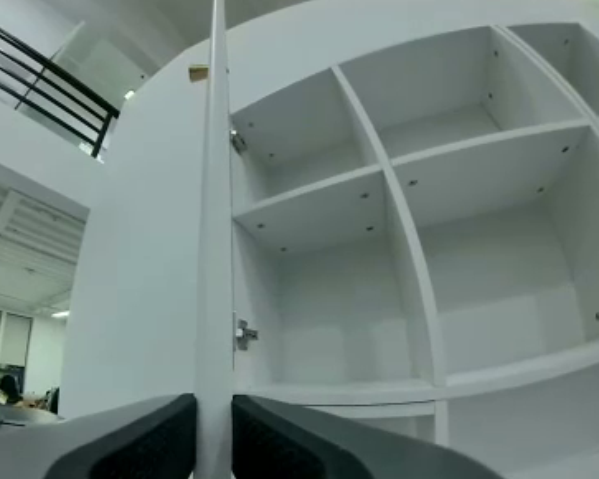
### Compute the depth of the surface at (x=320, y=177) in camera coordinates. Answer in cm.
71.8 centimetres

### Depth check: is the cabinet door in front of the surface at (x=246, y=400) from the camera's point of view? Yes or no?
No

